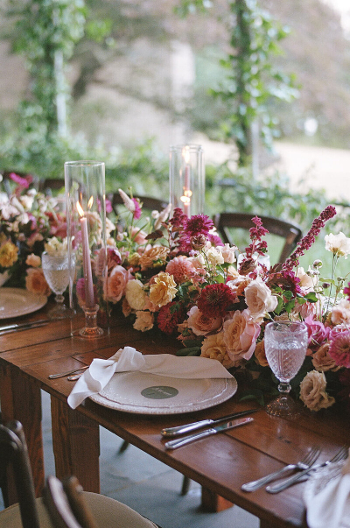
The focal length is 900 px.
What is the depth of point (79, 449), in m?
1.870
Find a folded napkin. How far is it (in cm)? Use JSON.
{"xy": [142, 364], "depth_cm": 178.8}
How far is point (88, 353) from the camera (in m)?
1.898
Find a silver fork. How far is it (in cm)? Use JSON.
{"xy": [281, 472], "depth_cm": 143.8}
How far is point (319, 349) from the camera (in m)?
1.651
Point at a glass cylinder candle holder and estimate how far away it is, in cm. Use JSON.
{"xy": [86, 245], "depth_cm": 196.2}
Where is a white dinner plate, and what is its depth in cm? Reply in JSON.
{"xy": [164, 393], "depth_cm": 169.1}
